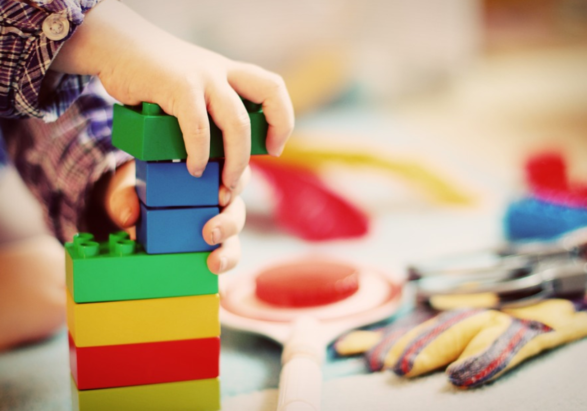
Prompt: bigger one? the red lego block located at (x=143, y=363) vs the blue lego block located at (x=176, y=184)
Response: The red lego block.

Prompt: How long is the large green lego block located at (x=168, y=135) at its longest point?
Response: 6.5 centimetres.

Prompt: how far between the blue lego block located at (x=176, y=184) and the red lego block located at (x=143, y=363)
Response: 7.9 centimetres.

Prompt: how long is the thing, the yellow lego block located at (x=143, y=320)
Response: 6.4 centimetres.

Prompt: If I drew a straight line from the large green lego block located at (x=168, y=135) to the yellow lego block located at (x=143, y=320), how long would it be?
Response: 8.1 centimetres.

